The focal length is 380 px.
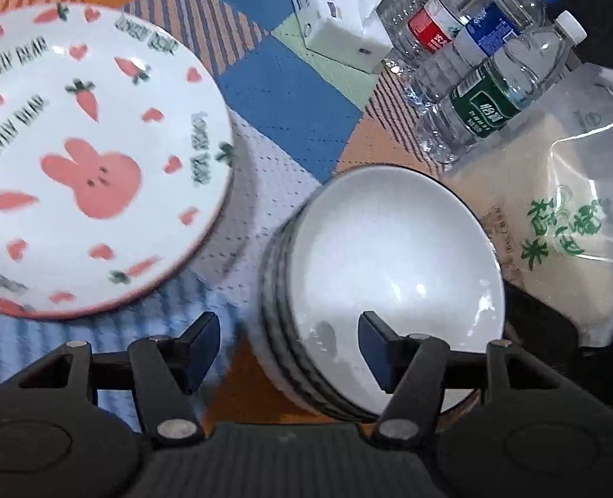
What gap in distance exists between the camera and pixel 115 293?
143mm

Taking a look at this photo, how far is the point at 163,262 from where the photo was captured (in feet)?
0.52

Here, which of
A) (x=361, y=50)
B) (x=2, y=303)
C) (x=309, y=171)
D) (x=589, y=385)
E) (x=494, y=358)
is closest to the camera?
(x=494, y=358)

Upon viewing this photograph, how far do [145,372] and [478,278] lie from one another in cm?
15.5

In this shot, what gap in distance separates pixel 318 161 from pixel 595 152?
0.25m

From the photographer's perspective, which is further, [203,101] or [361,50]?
[361,50]

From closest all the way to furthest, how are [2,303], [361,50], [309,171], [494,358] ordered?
[494,358], [2,303], [309,171], [361,50]

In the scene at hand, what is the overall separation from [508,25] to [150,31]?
1.097ft

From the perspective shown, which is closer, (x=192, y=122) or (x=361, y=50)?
(x=192, y=122)

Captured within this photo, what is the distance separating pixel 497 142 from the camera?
34.0cm

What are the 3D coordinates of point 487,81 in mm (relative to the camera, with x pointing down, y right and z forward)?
(-159, 178, 310)

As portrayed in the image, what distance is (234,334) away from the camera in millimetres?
212

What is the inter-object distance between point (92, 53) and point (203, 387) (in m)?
0.22

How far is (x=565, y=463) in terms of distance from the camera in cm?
4.6

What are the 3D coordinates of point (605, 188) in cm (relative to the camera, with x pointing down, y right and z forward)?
(-4.9, 26.5, 25.2)

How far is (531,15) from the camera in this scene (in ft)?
0.92

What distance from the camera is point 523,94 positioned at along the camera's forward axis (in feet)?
0.98

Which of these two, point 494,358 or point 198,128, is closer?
point 494,358

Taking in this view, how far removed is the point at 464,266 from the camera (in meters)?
0.18

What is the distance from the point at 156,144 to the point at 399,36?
36.1 cm

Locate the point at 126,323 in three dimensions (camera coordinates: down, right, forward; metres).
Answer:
(0.040, -0.095, 0.181)

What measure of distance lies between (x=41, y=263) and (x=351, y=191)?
148 millimetres

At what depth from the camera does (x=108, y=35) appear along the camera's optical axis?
19.1cm
